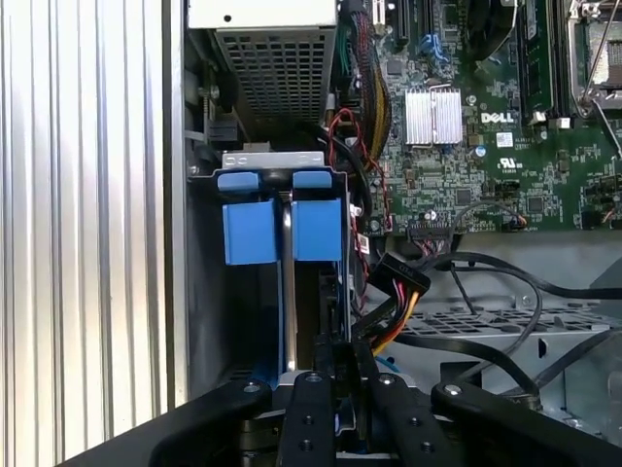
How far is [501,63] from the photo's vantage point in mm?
313

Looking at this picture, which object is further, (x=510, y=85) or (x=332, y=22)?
(x=510, y=85)

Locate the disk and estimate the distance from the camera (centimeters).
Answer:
(320, 229), 16.7 centimeters

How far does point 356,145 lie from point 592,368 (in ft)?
0.60

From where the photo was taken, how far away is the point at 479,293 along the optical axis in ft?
1.04

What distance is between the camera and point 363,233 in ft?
1.00

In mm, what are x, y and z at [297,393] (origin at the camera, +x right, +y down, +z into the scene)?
(-3, 40, 99)

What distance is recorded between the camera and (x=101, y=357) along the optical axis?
0.31 metres

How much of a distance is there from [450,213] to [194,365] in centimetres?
22.8

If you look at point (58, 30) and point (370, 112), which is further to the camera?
point (58, 30)

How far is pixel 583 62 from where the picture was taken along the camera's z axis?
0.31 metres

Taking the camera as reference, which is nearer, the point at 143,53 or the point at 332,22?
the point at 332,22

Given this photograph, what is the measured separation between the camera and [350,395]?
0.409 ft

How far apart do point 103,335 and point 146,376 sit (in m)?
0.05

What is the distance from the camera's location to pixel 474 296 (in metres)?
0.32

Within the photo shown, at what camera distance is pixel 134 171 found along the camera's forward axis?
0.32 metres

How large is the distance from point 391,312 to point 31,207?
1.018 feet

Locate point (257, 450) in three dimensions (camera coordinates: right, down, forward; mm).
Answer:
(-14, 54, 97)
